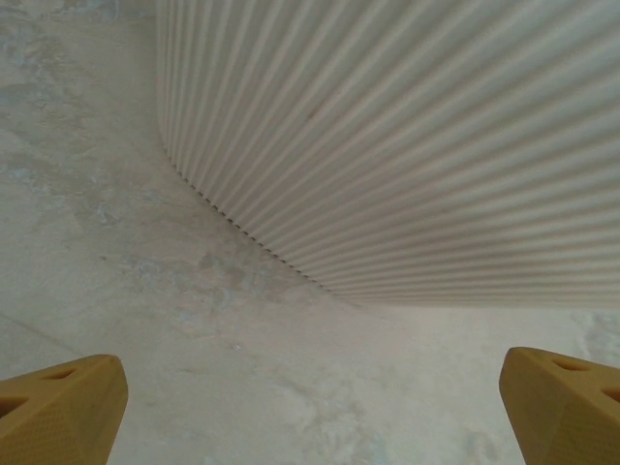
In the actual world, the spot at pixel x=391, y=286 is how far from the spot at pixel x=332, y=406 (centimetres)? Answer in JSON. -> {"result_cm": 8.3}
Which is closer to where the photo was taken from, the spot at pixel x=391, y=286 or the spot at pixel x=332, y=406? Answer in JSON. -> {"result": "spot at pixel x=391, y=286"}
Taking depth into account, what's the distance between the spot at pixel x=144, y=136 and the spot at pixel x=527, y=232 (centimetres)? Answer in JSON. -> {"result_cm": 18.2}
